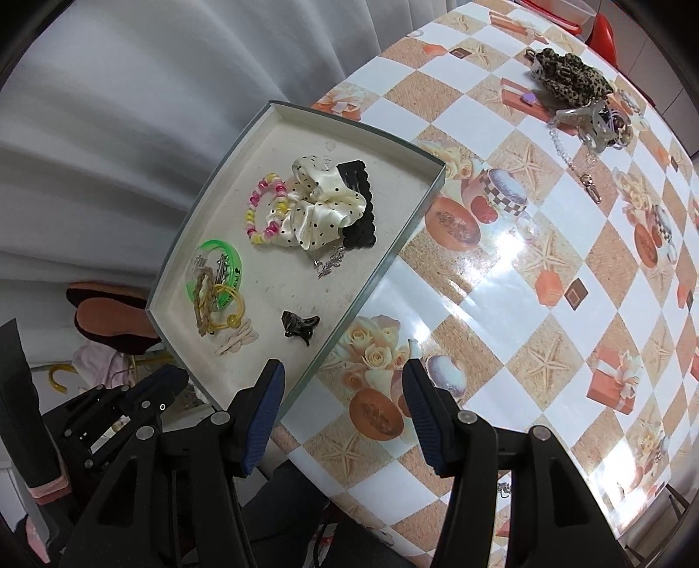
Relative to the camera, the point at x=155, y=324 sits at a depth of 264 mm.
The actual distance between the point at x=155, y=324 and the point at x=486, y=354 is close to 350 mm.
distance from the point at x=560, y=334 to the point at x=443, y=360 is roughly 114 mm
